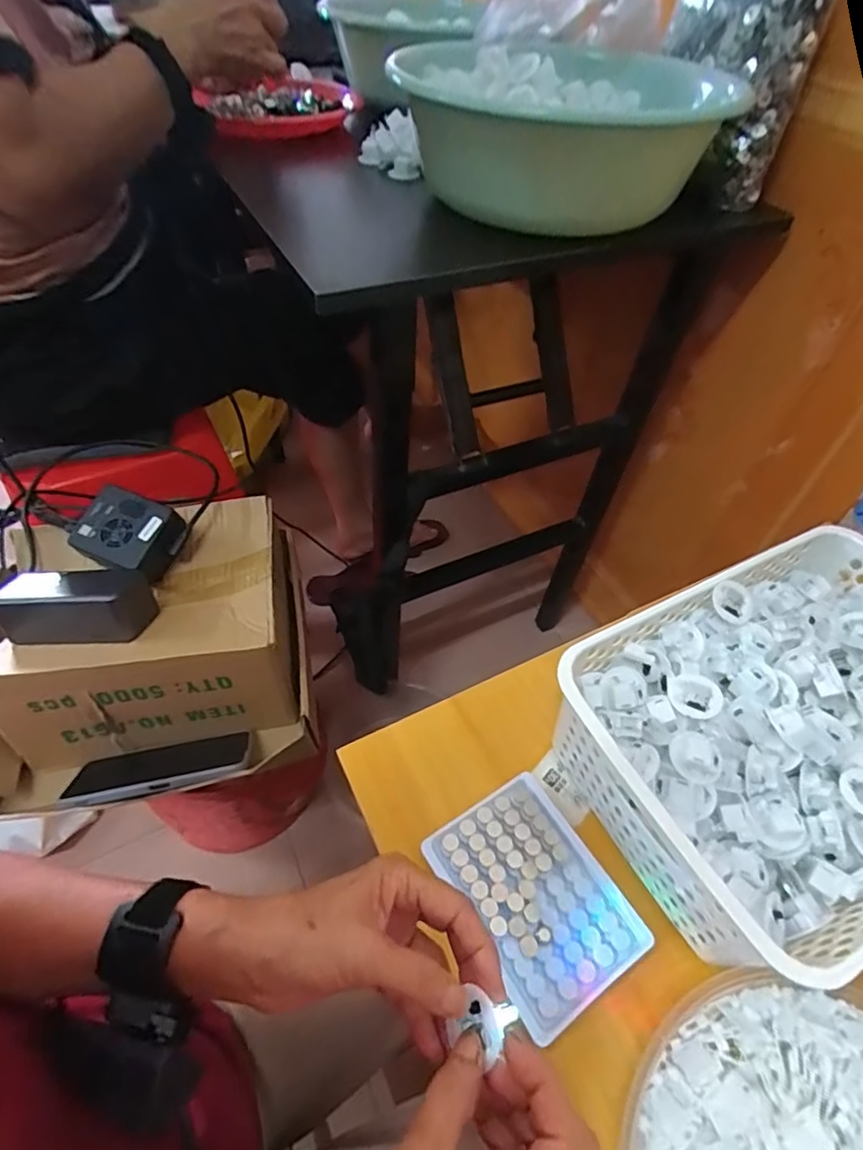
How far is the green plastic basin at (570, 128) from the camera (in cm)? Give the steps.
Opposite edges: (386, 75), (753, 93)
Actual size: about 35.0 cm
Apparent size = sqrt((753 - 386)^2 + (93 - 75)^2) = 367 px
Focal length: about 560 px
Distance from the camera = focal length * actual size / apparent size = 560 * 35.0 / 367 = 53.4 cm
